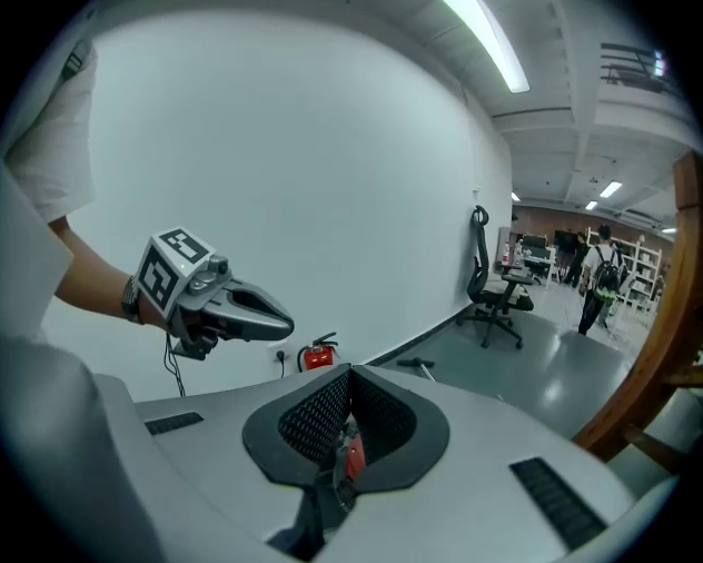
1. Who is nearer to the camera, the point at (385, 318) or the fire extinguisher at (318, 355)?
the fire extinguisher at (318, 355)
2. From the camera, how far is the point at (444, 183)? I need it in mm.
about 969 millimetres
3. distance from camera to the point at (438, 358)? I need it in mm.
about 1115 millimetres
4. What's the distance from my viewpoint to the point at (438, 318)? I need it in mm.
about 1369 millimetres
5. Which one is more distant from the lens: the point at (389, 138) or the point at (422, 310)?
the point at (422, 310)
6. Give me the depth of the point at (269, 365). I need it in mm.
about 683 millimetres
